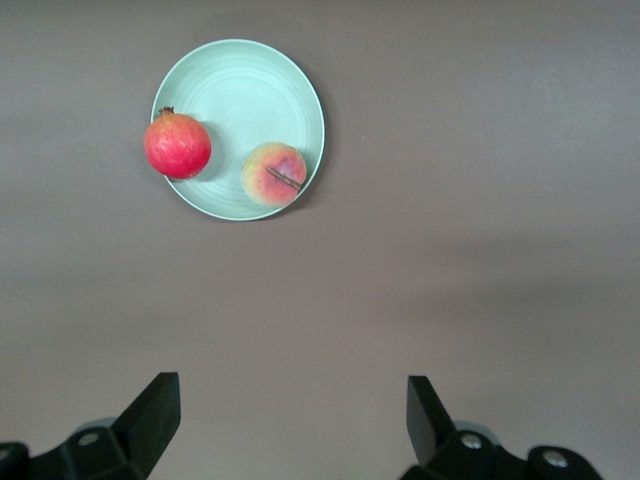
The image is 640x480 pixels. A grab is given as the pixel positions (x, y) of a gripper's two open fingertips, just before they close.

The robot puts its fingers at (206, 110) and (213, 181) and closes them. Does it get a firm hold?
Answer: No

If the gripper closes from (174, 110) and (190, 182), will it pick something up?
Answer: Yes

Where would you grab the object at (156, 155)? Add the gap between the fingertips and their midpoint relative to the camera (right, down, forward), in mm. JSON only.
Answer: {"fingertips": [[176, 182], [185, 110]], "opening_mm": 90, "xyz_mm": [-179, -120, 487]}

